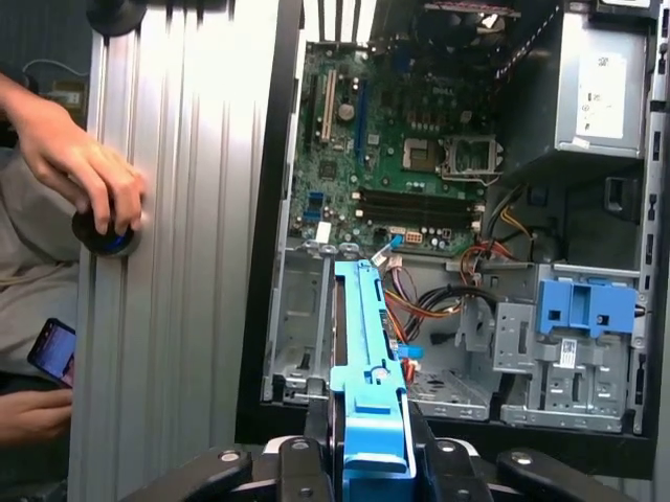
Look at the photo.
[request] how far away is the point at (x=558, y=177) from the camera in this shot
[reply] 462 mm from the camera.
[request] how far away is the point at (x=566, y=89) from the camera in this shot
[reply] 376 mm from the camera.
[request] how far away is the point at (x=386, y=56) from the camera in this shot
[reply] 509 mm from the camera.
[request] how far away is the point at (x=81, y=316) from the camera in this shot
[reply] 517 mm from the camera.
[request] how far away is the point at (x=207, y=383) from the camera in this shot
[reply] 519 mm from the camera.
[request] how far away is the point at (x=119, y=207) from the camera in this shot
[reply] 469 mm from the camera.
